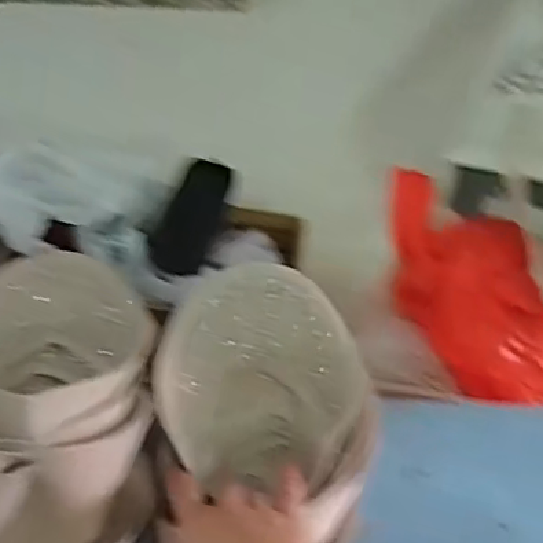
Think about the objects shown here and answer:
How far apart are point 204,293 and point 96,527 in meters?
0.183

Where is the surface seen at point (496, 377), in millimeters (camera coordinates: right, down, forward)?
(199, 95, 684)

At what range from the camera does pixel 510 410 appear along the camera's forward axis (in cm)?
63.4

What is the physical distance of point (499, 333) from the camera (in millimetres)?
696

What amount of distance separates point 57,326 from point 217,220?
0.189 meters

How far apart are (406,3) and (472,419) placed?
646 millimetres

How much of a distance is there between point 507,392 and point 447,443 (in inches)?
4.01

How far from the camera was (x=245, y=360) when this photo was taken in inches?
22.94

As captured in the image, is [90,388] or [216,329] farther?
[216,329]

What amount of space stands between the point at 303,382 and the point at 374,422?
0.202 ft

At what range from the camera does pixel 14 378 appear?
57.0 centimetres

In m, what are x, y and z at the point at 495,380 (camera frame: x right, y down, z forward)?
(0.198, 0.097, 0.685)

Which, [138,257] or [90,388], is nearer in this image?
[90,388]

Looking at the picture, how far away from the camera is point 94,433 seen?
50.4 cm

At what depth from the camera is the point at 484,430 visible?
62.6 centimetres

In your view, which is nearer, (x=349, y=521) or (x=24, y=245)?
(x=349, y=521)

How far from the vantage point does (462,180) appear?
792 mm

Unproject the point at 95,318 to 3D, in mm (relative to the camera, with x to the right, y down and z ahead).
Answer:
(-145, 39, 634)

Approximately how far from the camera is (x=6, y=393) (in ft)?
1.839

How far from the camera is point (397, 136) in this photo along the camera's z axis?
939mm

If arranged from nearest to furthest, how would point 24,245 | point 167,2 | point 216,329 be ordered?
point 216,329 → point 24,245 → point 167,2

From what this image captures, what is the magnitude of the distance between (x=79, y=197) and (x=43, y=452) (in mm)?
287

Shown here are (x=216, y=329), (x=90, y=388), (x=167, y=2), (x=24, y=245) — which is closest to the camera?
(x=90, y=388)
